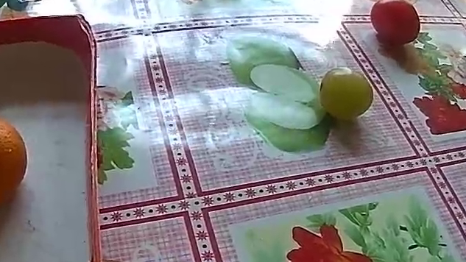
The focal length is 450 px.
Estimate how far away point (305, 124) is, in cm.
22.3
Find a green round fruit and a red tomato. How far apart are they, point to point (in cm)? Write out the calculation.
Green round fruit: pixel (347, 93), depth ≈ 21.3 cm
Red tomato: pixel (396, 20), depth ≈ 26.0 cm
Gap across the image ≈ 7.8 cm
Depth gap = 26.0 − 21.3 = 4.7 cm
Total distance = √(gap across the image² + depth gap²) = √(7.8² + 4.7²) = 9.1 cm
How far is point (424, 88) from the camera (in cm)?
25.1
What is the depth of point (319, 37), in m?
0.27
